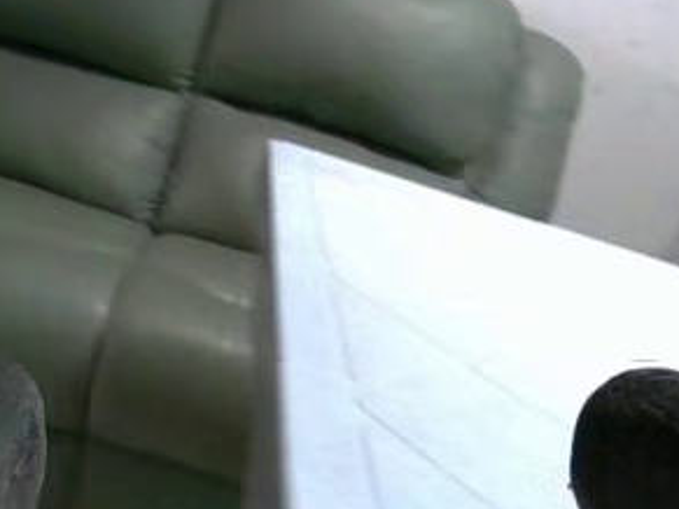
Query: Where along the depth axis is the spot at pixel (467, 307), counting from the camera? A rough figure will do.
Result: 59 centimetres
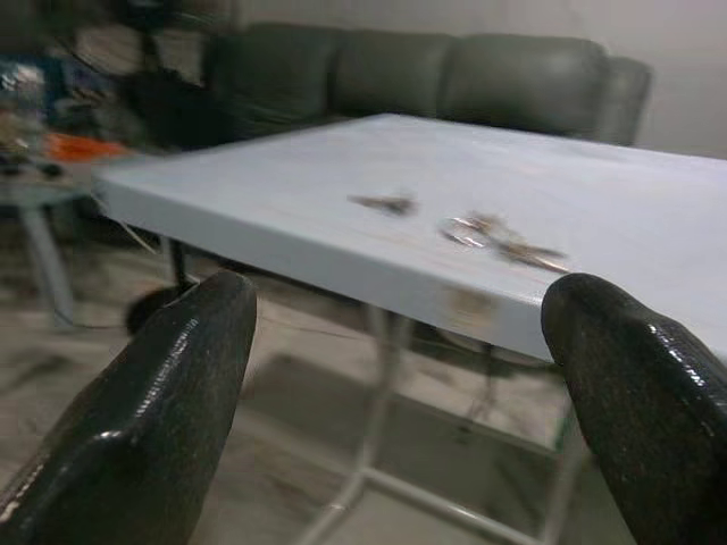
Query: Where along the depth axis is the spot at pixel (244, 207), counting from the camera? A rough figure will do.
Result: 41 centimetres
